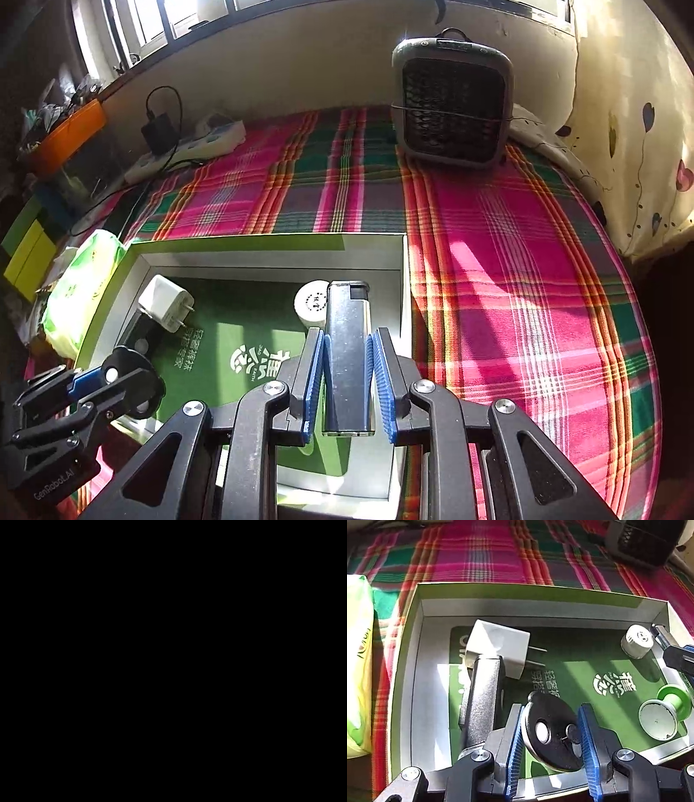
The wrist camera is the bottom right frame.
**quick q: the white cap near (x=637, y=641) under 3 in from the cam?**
No

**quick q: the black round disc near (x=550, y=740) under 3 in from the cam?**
No

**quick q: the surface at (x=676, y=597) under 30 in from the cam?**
Yes

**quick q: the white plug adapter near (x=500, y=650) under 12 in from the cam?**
Yes

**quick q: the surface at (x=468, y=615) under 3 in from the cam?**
No

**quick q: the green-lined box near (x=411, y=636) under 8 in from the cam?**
Yes

